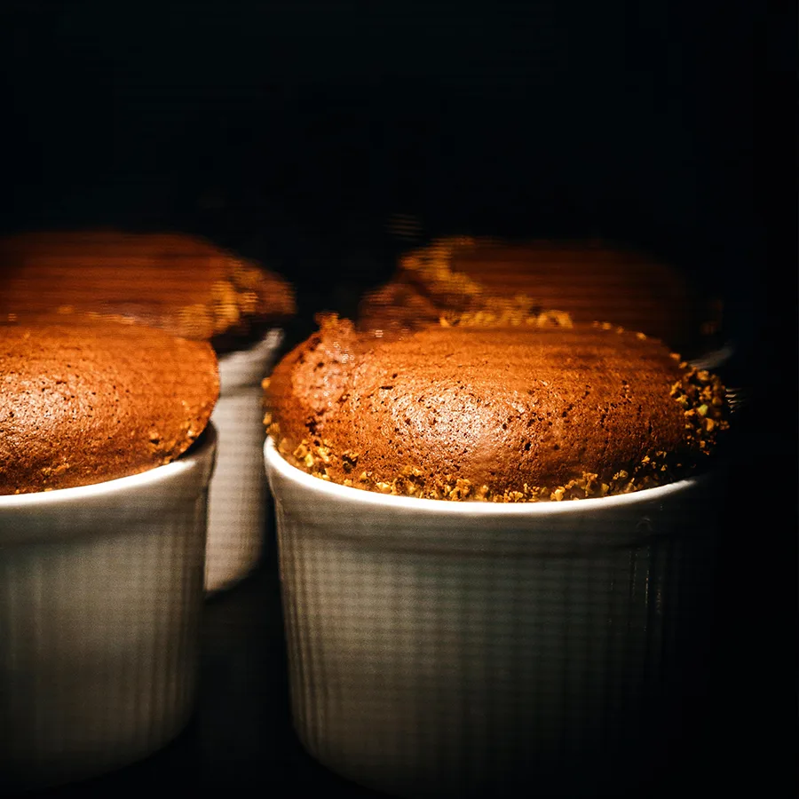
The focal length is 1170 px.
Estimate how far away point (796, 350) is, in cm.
22.7
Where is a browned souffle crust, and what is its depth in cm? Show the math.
Position in the image: (492, 413)
Opposite edges: (268, 406), (726, 416)
Apparent span = sqrt((726 - 268)**2 + (416 - 406)**2) = 458 px
True span ~ 9.1 cm
Depth = focal length * true span / apparent span = 1170 * 9.1 / 458 = 23.2 cm
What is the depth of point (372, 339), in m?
0.240
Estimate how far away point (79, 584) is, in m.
0.243
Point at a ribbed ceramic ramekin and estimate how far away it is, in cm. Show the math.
Position in the image: (239, 466)
Opposite edges: (228, 587), (272, 329)
Apparent span = sqrt((272 - 228)**2 + (587 - 329)**2) = 262 px
True span ~ 6.2 cm
Depth = focal length * true span / apparent span = 1170 * 6.2 / 262 = 27.7 cm
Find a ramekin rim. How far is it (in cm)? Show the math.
Position in the image: (470, 508)
Opposite edges: (267, 469), (704, 479)
Apparent span = sqrt((704 - 267)**2 + (479 - 469)**2) = 437 px
True span ~ 8.6 cm
Depth = focal length * true span / apparent span = 1170 * 8.6 / 437 = 23.0 cm
